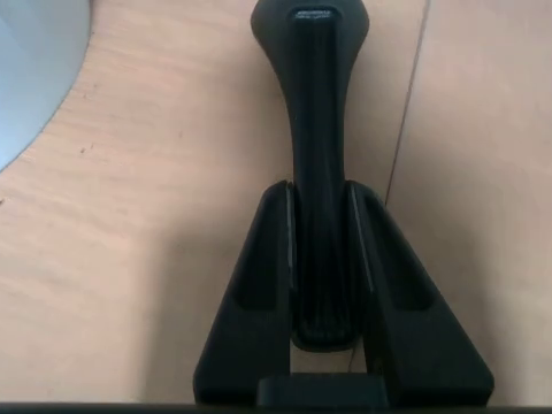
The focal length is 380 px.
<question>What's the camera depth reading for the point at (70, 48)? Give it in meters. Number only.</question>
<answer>0.161</answer>
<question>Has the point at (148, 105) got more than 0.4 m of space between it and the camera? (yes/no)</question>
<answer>No</answer>
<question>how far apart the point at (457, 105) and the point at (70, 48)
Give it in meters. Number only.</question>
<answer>0.162</answer>
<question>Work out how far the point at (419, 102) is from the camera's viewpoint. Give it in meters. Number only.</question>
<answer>0.151</answer>
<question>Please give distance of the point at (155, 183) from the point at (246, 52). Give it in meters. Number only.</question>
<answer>0.067</answer>
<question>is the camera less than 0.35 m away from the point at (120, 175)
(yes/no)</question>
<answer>Yes</answer>
